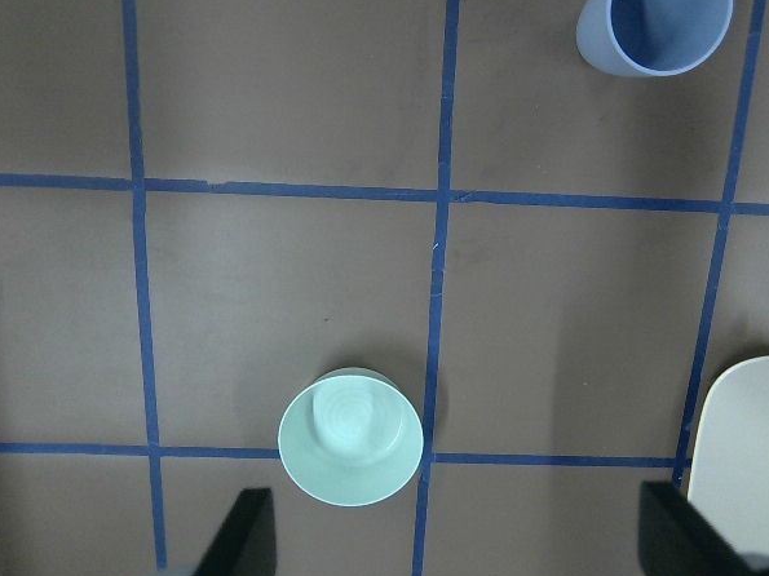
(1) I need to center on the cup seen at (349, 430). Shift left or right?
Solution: Left.
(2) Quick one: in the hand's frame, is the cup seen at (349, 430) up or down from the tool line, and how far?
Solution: Down: 11.2 cm.
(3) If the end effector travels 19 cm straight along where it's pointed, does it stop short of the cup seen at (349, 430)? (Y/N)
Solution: Y.
